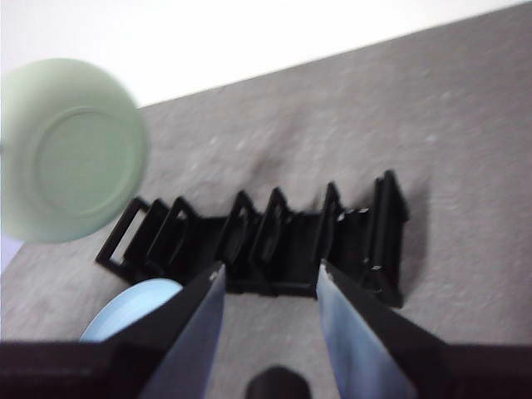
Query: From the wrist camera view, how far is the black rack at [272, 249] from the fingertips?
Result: about 12.7 inches
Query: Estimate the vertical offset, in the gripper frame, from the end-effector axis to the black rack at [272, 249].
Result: 5.9 inches down
